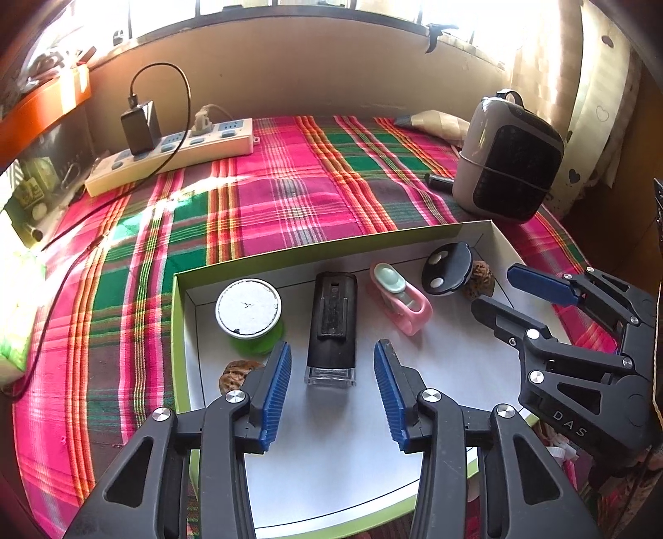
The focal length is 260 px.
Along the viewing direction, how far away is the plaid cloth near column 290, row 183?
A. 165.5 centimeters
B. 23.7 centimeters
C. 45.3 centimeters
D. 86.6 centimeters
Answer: B. 23.7 centimeters
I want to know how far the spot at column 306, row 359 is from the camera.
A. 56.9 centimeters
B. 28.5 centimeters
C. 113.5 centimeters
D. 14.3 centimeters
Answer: D. 14.3 centimeters
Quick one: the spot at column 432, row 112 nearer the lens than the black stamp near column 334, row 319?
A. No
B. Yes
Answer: A. No
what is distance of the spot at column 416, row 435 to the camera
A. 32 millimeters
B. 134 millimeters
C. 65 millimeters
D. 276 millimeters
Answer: C. 65 millimeters
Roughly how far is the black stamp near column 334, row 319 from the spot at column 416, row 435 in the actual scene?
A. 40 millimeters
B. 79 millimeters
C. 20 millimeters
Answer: B. 79 millimeters
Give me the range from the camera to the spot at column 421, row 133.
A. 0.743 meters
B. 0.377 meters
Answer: B. 0.377 meters
